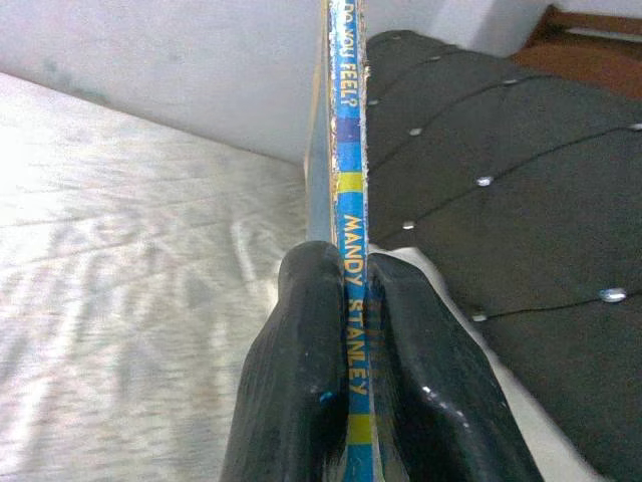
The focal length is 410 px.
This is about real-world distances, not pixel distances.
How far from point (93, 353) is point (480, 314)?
58.4 centimetres

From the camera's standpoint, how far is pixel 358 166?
0.099 meters

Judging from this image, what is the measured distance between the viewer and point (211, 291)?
2.384 ft

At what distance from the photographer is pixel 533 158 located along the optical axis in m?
0.660

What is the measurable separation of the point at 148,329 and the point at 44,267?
0.188 metres

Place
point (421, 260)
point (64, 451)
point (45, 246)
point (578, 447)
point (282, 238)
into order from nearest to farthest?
point (64, 451), point (578, 447), point (45, 246), point (421, 260), point (282, 238)

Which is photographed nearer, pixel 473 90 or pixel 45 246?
pixel 45 246

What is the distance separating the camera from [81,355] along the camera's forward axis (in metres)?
0.521

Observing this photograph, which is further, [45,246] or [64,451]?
[45,246]

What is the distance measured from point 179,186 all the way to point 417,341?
1003 millimetres

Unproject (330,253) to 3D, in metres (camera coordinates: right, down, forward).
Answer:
(0.001, 0.003, 0.087)

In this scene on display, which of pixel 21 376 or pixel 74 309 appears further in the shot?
pixel 74 309

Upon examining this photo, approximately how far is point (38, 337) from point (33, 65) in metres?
0.987

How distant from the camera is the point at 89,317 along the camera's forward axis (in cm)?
57.3

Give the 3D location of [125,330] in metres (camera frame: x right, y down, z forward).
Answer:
(-0.285, 0.130, 0.581)

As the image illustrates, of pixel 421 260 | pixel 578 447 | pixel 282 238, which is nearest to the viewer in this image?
pixel 578 447

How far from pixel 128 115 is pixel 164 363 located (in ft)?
3.036

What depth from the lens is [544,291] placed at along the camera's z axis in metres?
0.591

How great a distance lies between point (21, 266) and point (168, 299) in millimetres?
210

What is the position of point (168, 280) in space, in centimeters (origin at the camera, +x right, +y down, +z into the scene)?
(-27.2, 7.0, 70.4)

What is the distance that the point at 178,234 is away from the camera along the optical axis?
32.59 inches

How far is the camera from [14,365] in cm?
47.8

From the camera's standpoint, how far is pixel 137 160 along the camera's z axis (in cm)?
101.2
